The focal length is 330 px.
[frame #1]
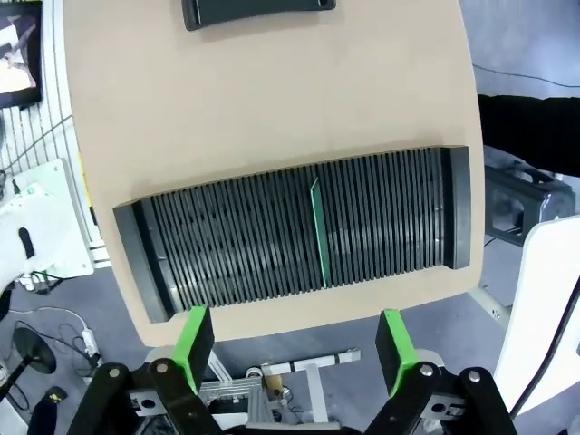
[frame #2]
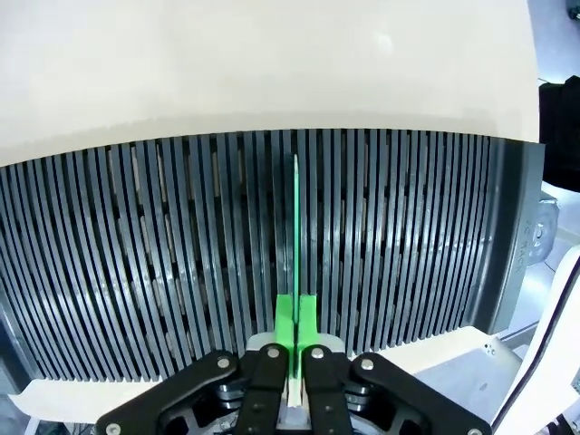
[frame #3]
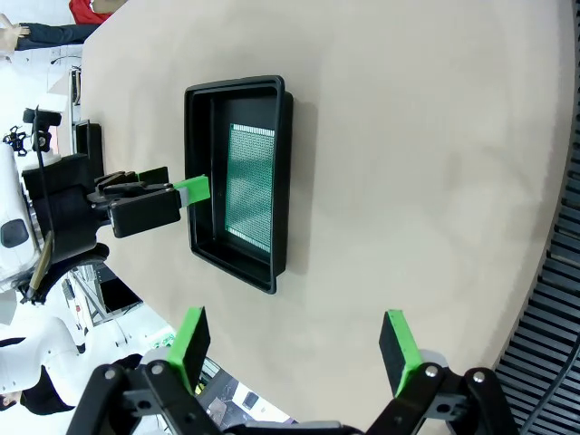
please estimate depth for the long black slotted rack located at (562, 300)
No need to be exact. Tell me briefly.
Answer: Approximately 0.15 metres.
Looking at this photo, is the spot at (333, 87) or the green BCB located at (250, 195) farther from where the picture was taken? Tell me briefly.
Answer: the green BCB located at (250, 195)
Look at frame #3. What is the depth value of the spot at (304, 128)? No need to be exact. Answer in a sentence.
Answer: I'd say 0.27 metres.
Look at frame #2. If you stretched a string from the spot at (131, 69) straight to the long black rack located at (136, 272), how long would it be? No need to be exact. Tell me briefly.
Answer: Estimated: 0.13 metres.
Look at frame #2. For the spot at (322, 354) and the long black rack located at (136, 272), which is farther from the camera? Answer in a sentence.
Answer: The long black rack located at (136, 272) is further away.
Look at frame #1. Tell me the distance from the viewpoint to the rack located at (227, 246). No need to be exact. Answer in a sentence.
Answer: The depth is 0.44 metres.
